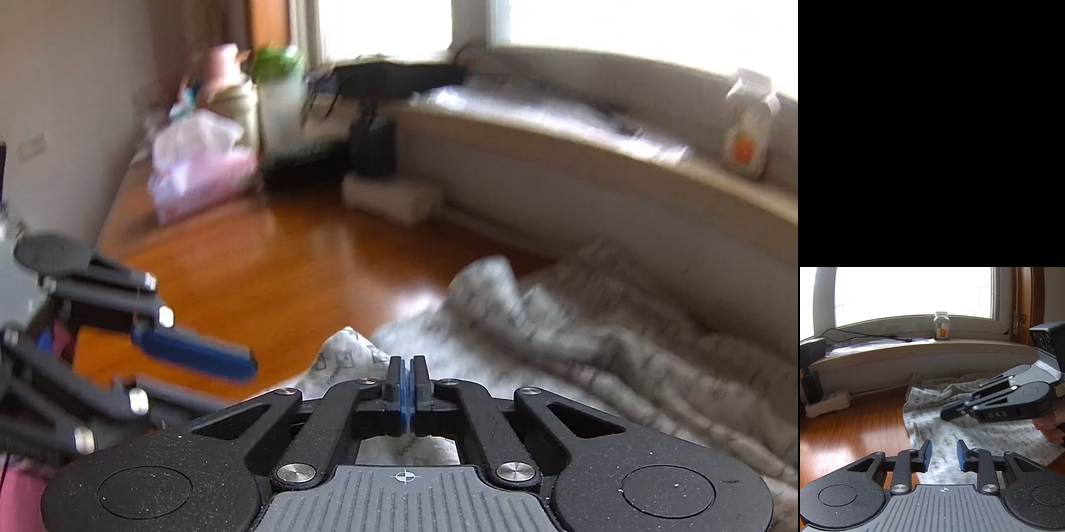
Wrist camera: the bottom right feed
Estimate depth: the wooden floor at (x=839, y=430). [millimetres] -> 245 mm.
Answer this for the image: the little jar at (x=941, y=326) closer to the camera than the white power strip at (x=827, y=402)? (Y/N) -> N.
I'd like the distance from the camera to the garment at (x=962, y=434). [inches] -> 8.8 in.
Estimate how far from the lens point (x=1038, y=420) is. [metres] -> 0.149 m.
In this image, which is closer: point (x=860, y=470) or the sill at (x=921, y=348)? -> Point (x=860, y=470).
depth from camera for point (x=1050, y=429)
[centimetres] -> 15.0 cm.
